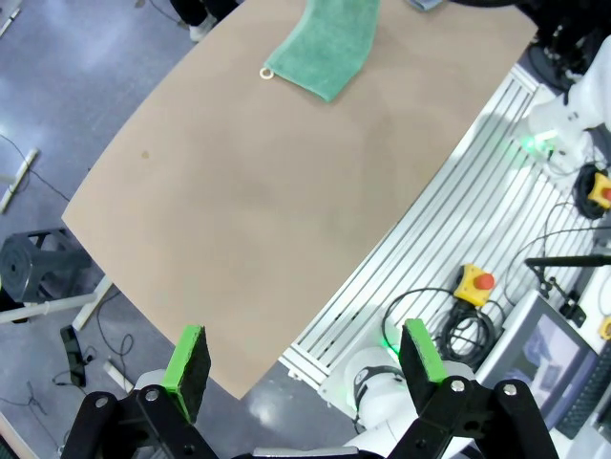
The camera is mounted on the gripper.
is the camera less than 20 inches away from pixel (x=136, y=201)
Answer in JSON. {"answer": false}
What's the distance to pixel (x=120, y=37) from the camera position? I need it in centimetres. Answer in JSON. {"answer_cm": 167.6}
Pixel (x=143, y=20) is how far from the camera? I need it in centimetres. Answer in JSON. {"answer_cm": 167.2}
